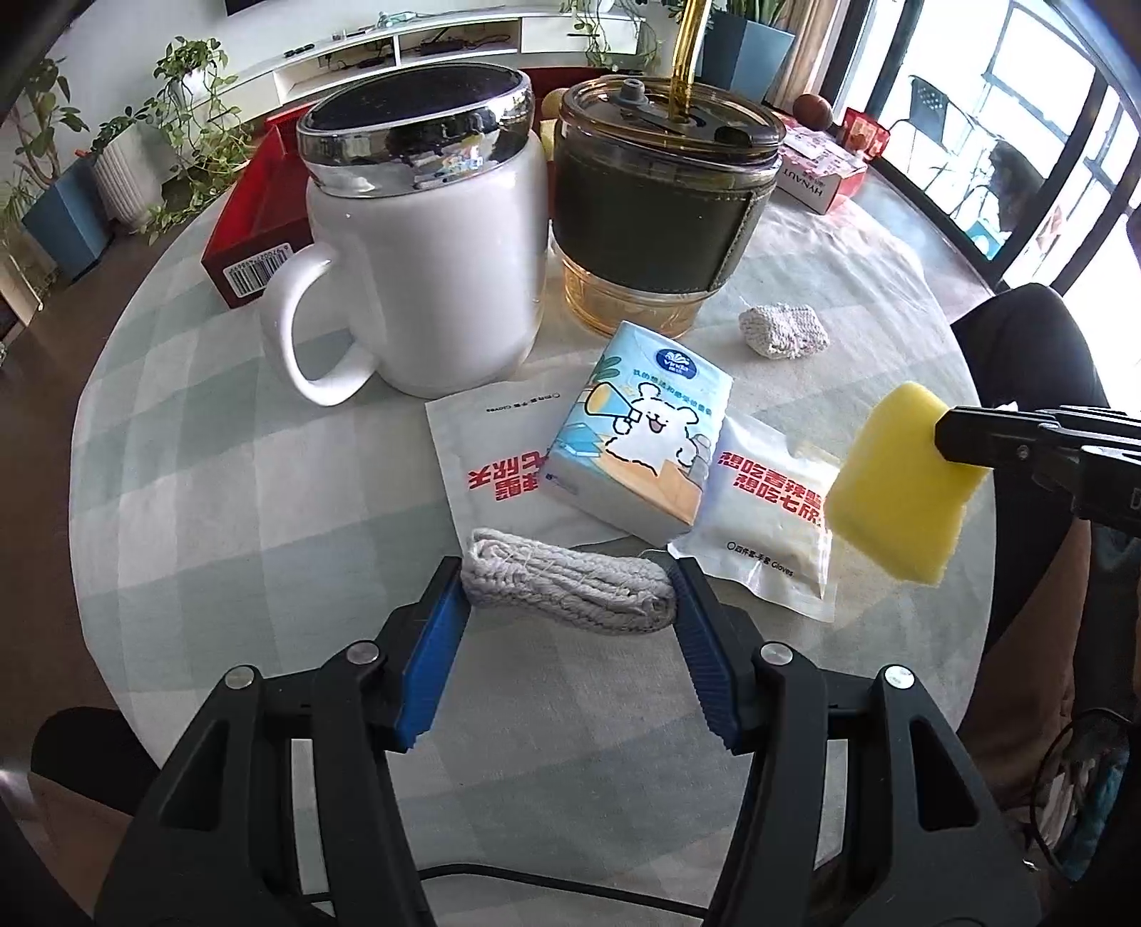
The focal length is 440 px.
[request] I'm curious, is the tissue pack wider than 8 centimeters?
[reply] no
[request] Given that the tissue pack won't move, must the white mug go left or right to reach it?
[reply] right
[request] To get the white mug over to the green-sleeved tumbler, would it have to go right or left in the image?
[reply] right
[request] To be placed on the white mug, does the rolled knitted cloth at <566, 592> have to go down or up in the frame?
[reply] up
